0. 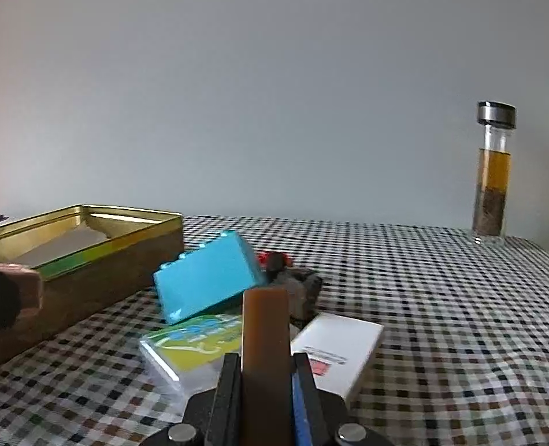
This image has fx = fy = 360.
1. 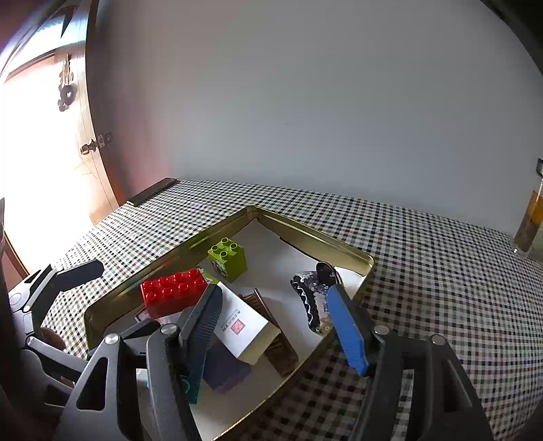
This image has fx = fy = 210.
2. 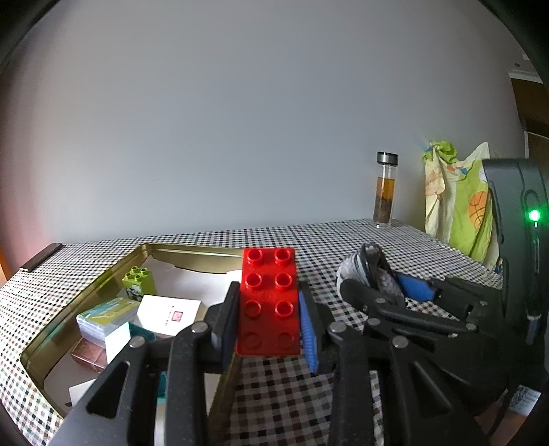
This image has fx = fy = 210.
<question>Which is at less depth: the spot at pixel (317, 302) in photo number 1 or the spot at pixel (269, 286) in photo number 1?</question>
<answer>the spot at pixel (317, 302) in photo number 1</answer>
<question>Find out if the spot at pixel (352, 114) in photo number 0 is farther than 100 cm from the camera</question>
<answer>no</answer>
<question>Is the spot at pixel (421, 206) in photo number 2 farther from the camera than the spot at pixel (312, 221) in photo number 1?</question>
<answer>yes</answer>
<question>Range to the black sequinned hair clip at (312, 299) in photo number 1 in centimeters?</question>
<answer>18.6 cm</answer>
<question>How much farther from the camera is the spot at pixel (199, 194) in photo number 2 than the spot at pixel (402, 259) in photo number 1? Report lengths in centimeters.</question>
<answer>22.5 cm</answer>
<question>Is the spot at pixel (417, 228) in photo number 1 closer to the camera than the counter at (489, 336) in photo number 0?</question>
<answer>no</answer>
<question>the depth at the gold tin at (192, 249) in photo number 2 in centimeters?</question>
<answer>30.4 cm</answer>
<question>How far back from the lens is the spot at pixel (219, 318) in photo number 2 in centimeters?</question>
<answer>8.4 cm</answer>
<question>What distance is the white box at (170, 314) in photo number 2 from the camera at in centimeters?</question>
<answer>17.0 cm</answer>
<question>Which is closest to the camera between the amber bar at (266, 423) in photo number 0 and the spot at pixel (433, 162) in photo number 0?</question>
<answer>the amber bar at (266, 423) in photo number 0</answer>
